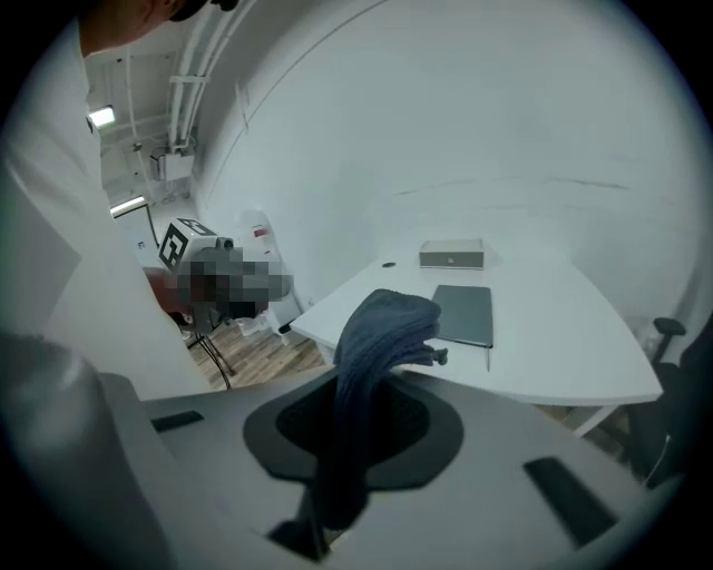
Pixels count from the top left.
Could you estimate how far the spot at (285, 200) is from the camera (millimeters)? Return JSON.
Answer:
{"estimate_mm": 1076}
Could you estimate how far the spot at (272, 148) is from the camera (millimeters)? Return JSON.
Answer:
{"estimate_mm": 925}
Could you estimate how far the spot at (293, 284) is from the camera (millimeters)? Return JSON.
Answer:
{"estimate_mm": 1485}
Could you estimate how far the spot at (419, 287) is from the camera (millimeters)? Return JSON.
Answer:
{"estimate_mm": 499}
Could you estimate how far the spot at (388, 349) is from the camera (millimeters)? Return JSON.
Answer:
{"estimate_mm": 85}
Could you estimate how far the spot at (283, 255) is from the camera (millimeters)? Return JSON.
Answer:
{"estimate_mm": 1382}
